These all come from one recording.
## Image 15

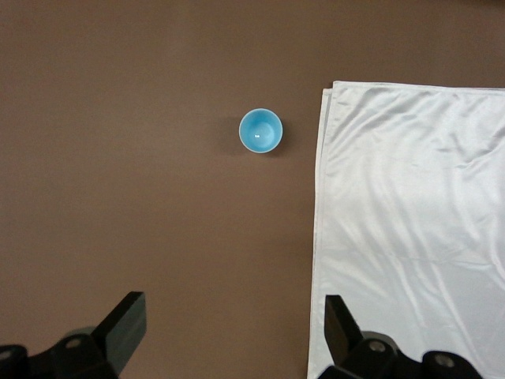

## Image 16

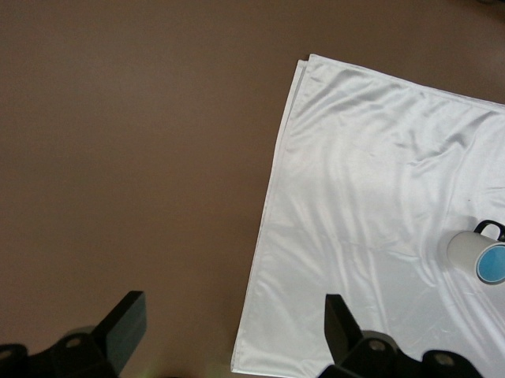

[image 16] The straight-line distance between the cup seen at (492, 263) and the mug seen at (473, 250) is 5.4 centimetres.
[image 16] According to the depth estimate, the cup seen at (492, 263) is 62.4 centimetres from the camera.
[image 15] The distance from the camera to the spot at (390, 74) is 59.8 centimetres.
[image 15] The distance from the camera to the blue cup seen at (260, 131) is 60.5 centimetres.
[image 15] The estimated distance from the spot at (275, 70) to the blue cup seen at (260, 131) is 12.6 centimetres.
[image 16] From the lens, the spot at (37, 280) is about 62.0 centimetres away.
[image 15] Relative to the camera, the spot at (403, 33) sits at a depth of 59.0 centimetres.
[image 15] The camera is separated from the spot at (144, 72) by 62.1 centimetres.
